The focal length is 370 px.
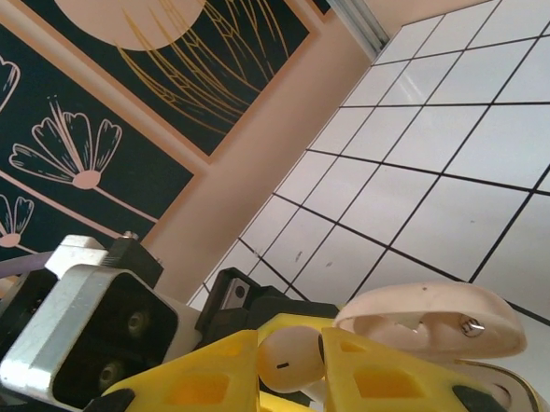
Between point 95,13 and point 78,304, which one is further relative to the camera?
point 95,13

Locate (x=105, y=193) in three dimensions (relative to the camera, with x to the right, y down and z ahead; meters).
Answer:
(-0.285, -0.021, 0.625)

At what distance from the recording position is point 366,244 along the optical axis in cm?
41.9

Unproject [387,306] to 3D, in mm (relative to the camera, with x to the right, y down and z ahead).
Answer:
(32, 29, 104)

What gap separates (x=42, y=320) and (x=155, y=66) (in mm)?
582

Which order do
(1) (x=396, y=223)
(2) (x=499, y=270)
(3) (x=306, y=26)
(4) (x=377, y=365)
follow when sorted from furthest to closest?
(3) (x=306, y=26) → (1) (x=396, y=223) → (2) (x=499, y=270) → (4) (x=377, y=365)

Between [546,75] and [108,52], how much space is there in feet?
1.935

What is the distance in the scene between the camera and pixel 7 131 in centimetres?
55.1

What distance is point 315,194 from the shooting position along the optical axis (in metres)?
0.561

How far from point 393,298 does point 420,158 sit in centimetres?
37.2

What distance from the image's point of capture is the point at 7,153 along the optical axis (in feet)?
1.826

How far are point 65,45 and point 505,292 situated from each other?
644mm

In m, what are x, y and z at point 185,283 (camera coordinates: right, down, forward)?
(-0.173, 0.151, 0.713)

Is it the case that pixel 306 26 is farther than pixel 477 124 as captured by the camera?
Yes

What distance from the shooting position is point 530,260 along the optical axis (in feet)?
0.916

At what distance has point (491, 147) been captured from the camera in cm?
37.2

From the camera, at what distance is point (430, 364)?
6.9 centimetres

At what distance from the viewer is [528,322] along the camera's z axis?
0.838ft

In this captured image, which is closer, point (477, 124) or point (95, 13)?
point (477, 124)

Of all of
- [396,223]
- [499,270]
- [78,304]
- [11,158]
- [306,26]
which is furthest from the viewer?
[306,26]

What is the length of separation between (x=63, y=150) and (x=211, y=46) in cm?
29.8

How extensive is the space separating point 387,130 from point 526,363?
0.355 meters

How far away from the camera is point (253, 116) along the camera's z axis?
698 millimetres
